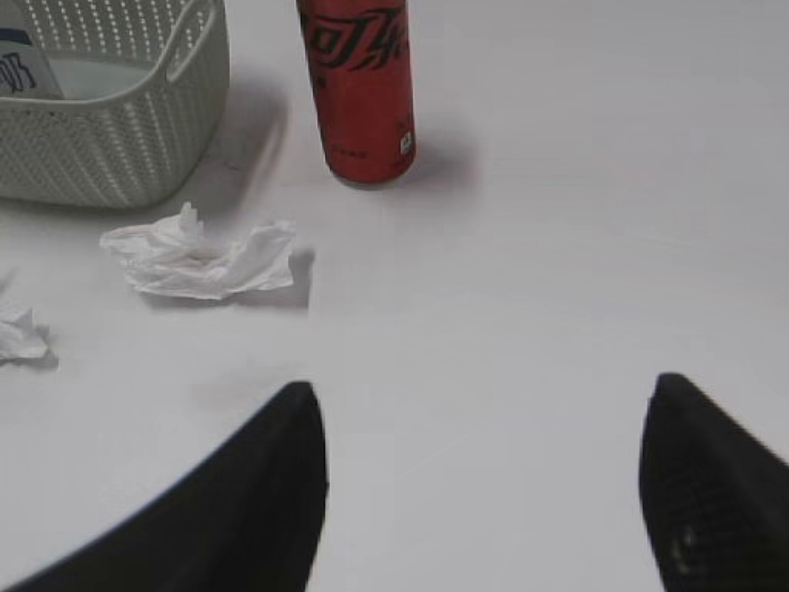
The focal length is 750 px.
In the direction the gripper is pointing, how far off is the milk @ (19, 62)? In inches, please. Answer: 14.3 in
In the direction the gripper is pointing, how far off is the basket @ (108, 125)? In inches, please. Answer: 11.5 in
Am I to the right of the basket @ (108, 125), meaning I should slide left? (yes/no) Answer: Yes
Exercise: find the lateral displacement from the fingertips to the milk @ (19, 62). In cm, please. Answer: 26.6 cm to the left
